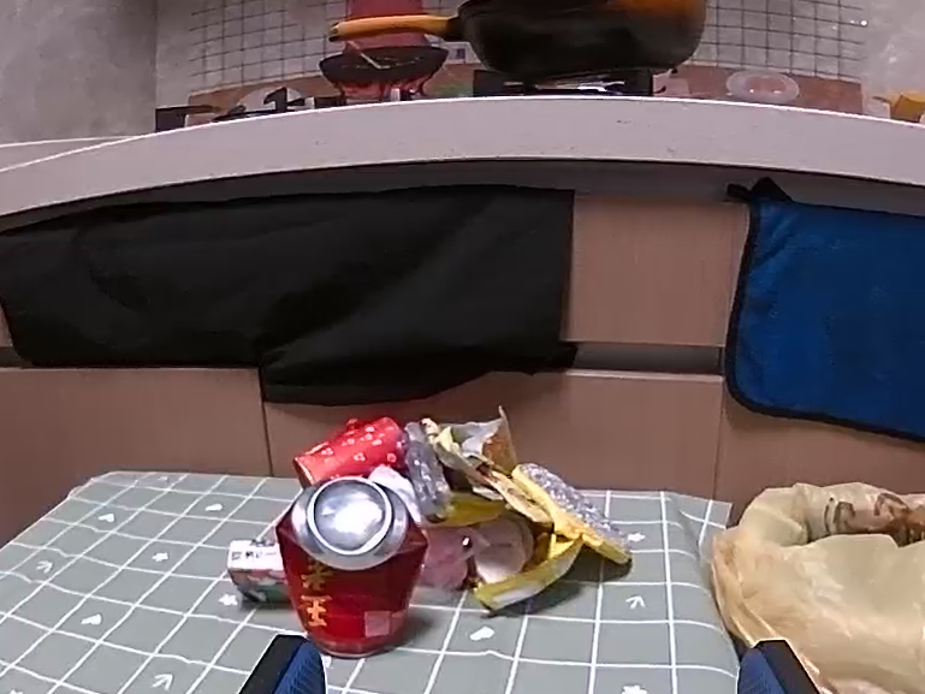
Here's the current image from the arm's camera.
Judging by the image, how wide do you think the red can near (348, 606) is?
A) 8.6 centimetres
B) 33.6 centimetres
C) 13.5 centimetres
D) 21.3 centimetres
A
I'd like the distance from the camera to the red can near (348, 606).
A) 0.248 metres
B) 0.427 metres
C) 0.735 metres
B
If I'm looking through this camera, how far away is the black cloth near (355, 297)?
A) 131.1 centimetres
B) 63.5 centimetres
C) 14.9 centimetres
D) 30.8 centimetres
B
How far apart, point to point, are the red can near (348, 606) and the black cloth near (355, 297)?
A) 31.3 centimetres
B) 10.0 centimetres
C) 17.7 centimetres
A
